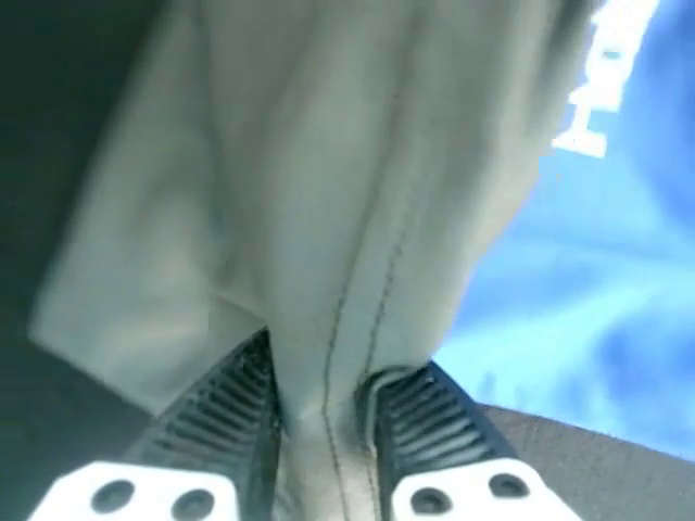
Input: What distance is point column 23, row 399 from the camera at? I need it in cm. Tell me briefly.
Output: From where the picture was taken, point column 23, row 399 is about 19.3 centimeters away.
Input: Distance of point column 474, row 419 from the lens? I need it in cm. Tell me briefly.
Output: The z-distance from the camera to point column 474, row 419 is 10.3 centimeters.
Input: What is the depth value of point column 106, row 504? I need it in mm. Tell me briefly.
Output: Point column 106, row 504 has a depth from the camera of 83 millimeters.
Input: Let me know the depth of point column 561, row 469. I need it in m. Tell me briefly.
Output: From where the picture was taken, point column 561, row 469 is about 0.209 meters away.
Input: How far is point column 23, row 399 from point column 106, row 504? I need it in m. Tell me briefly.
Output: Measured point to point, point column 23, row 399 and point column 106, row 504 are 0.143 meters apart.
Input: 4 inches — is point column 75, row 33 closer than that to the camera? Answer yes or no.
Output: No.
